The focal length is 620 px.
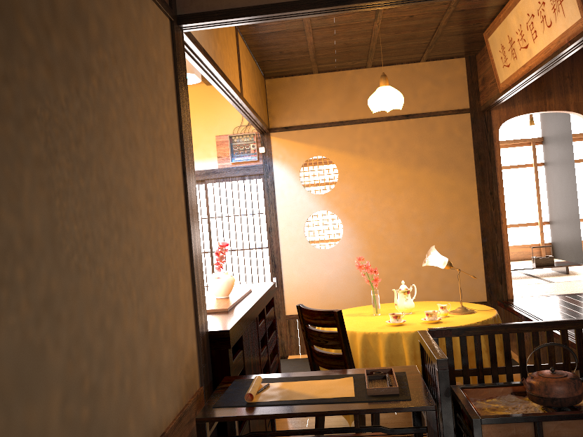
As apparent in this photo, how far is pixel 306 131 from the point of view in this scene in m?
6.77

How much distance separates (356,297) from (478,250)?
4.53 ft

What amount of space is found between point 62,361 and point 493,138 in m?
5.90

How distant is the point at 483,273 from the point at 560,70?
7.46 feet

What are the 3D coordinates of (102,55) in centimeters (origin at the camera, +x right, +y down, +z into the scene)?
(-60, -51, 194)

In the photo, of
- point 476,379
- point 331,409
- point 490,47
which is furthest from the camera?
point 490,47

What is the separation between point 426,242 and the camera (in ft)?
21.9

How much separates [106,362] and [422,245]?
17.3 feet

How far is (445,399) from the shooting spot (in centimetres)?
224

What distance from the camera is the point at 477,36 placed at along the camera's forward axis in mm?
5902

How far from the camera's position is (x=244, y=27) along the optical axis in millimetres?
4970

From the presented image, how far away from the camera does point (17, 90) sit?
4.55ft

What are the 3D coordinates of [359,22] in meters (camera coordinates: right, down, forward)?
(0.56, -1.61, 5.13)

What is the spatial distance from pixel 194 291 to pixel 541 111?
16.5ft

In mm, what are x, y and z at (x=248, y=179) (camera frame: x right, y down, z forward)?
(-480, -433, 6837)

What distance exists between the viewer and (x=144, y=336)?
2117mm

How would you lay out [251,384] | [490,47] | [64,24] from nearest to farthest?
[64,24] < [251,384] < [490,47]

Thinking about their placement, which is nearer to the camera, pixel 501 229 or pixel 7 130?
pixel 7 130

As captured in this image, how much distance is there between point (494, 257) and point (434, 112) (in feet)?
5.45

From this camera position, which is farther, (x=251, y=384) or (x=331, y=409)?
(x=251, y=384)

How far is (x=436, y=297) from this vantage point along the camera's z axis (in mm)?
6675

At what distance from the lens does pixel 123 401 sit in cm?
187

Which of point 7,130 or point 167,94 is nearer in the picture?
point 7,130
